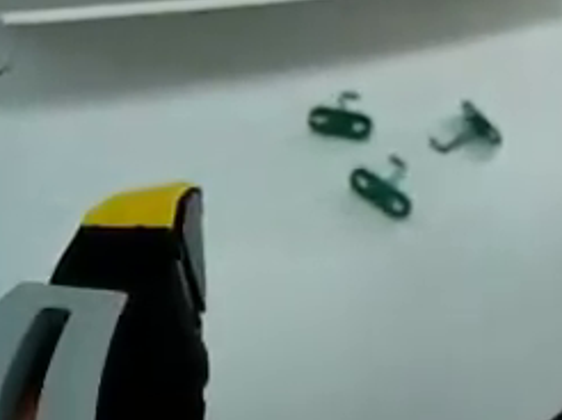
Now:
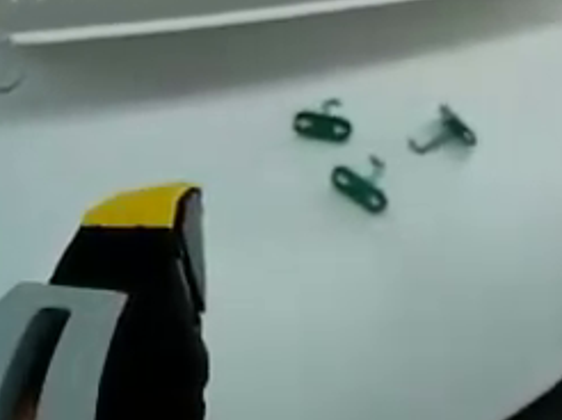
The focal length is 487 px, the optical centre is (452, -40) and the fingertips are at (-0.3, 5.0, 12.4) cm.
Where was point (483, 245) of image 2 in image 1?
[505, 251]
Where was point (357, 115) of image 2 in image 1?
[375, 110]
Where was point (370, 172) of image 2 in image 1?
[391, 173]
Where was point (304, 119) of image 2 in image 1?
[320, 115]
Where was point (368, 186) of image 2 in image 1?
[389, 188]
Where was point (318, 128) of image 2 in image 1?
[335, 125]
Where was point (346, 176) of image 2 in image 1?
[365, 178]
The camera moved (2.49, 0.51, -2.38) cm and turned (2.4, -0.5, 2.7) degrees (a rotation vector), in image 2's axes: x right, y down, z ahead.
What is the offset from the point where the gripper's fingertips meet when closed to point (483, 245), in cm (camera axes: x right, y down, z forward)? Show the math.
Same point in image 1: (505, 251)
Lens distortion: too large to triangulate
Estimated depth ≈ 29.4 cm
Right of the camera ≈ 2.1 cm
Down from the camera ≈ 19.7 cm
From the fingertips = (right, down, depth) - fingertips = (2.1, 19.7, 29.4) - (-0.3, 5.0, 12.4) = (2.4, 14.7, 17.0) cm
Would closing now pinch that exact spot? no
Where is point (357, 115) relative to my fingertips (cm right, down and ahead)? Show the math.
Same point in image 1: (375, 110)
Lens distortion: small
With the camera's turn undone = (375, 110) rotated by (-2.4, 0.5, -2.7) degrees = (386, 136)
Disparity in x = 386 - 357 = 29 px
Pixels from centre = 386 - 452 = -66 px
Depth = (focal length · move right - pixels from centre · move ahead) / disparity = (487 · 2.49 - (-66) · (-2.38)) / 29 = (1212.63 - 157.08) / 29 = 1055.55 / 29 = 36.4 cm
Right of the camera ≈ -7.4 cm
Down from the camera ≈ 12.2 cm
From the fingertips = (right, down, depth) - fingertips = (-7.4, 12.2, 36.4) - (-0.3, 5.0, 12.4) = (-7.1, 7.2, 24.0) cm
Would closing now pinch that exact spot? no
